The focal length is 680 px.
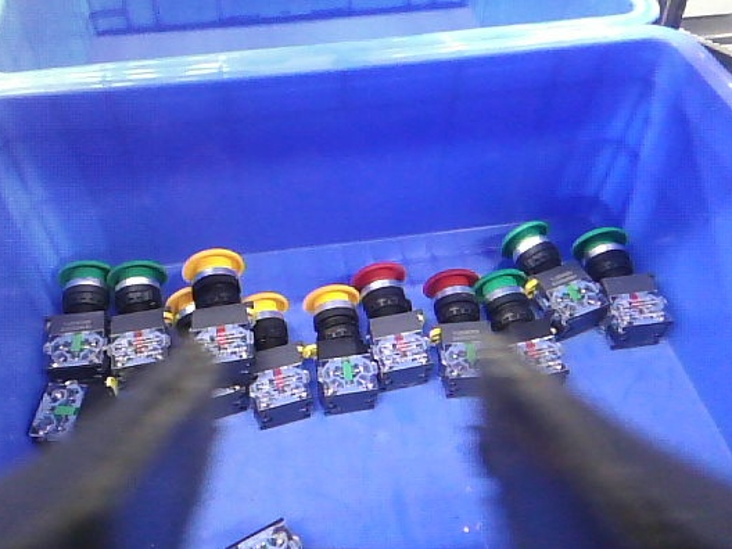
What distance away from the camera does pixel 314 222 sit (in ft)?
1.570

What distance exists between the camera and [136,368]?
1.333ft

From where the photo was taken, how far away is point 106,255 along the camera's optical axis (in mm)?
461

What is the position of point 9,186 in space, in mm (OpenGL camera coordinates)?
(-203, 50, -380)

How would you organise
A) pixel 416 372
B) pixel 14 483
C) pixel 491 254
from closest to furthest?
pixel 14 483, pixel 416 372, pixel 491 254

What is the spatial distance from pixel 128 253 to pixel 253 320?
0.367ft

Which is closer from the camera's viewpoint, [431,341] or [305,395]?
[305,395]

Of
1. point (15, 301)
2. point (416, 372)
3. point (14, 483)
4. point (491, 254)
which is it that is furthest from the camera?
point (491, 254)

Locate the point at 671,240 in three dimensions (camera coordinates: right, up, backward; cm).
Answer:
(19.3, 2.2, -44.1)

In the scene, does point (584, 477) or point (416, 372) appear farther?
point (416, 372)

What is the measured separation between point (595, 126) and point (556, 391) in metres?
0.403

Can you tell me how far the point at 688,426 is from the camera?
0.426 m

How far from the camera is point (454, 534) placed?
38.7 centimetres

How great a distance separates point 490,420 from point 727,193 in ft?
1.114

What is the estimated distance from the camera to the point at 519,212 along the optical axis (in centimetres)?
51.5

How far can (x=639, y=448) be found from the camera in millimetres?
83

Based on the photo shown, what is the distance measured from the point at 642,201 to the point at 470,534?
0.794 feet

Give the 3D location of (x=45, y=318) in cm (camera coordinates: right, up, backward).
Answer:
(-19.9, -2.7, -42.0)

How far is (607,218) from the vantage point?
1.671 feet

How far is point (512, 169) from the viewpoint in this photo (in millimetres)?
477

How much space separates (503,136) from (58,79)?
0.905 ft

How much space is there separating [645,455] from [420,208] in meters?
0.414

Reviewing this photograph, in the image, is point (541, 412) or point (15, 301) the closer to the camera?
point (541, 412)
